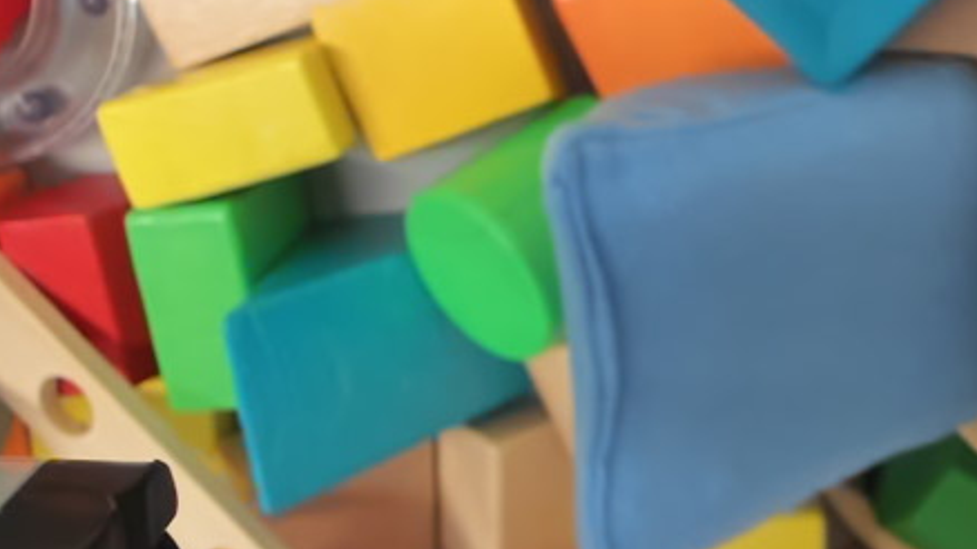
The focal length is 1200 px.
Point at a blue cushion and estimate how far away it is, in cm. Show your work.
Pixel: (786, 251)
Edges: (769, 75), (810, 493)
Size in pixels = √((810 - 769)² + (493 - 75)²) = 420 px
Real size ≈ 7.2 cm
Distance = focal length · real size / size in pixels = 1200 · 7.2 / 420 = 20.6 cm
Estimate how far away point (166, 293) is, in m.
0.235
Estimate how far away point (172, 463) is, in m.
0.237
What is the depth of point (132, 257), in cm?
23.2
